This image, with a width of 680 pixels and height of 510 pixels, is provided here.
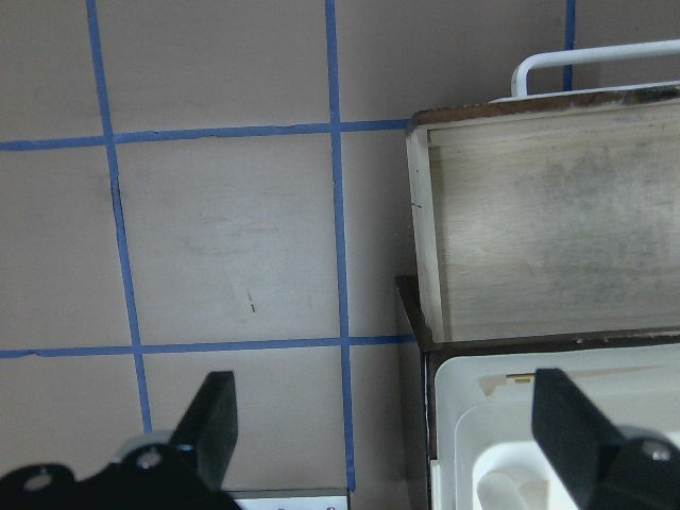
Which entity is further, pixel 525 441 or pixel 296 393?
pixel 296 393

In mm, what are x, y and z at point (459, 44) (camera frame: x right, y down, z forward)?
(112, -211, 500)

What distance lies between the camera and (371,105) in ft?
1.68

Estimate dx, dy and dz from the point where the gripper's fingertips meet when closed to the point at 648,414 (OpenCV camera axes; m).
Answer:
(0.149, 0.048, 0.106)

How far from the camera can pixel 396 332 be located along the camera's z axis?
0.56 metres

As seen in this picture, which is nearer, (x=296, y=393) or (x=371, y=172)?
(x=371, y=172)

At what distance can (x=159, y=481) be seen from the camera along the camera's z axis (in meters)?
0.09

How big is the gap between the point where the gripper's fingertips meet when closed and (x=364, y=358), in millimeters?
417

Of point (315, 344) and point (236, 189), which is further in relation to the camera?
point (315, 344)

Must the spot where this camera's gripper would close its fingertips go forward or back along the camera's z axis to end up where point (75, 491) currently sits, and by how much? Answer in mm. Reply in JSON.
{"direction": "back", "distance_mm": 63}

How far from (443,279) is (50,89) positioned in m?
0.44

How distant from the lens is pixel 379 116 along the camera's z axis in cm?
51.5

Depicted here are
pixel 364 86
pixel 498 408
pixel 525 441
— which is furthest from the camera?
pixel 364 86

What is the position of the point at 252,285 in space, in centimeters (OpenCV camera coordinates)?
(-10.7, 3.5, 55.3)

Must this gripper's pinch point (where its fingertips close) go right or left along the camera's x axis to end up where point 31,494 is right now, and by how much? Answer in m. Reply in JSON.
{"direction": "left", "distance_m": 0.069}

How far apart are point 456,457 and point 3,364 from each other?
1.795 feet

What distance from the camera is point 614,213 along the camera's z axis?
1.339ft

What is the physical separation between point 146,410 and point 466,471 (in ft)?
1.47

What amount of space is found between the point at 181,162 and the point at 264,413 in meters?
0.30

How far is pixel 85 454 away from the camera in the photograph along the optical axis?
1.957ft

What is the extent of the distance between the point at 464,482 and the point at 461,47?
409 mm

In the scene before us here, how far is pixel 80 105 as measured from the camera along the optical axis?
51.5 cm

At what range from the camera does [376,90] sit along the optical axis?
20.06 inches

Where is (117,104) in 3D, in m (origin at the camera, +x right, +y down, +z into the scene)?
(-0.240, -0.154, 0.515)

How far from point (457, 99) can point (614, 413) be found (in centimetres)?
34.6

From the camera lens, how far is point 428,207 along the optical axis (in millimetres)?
374

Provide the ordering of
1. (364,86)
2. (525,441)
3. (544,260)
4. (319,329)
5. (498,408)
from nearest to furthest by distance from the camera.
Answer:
(525,441)
(498,408)
(544,260)
(364,86)
(319,329)
